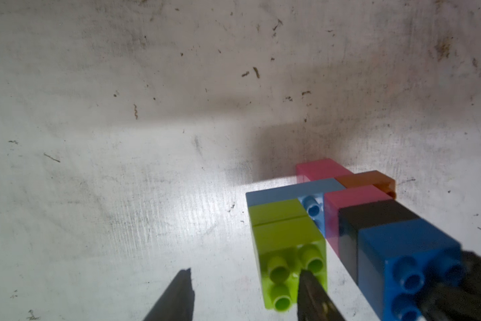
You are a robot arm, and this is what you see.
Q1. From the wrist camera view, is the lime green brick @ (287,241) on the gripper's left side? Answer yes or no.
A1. no

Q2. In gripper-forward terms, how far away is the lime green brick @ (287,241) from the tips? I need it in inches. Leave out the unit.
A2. 0.6

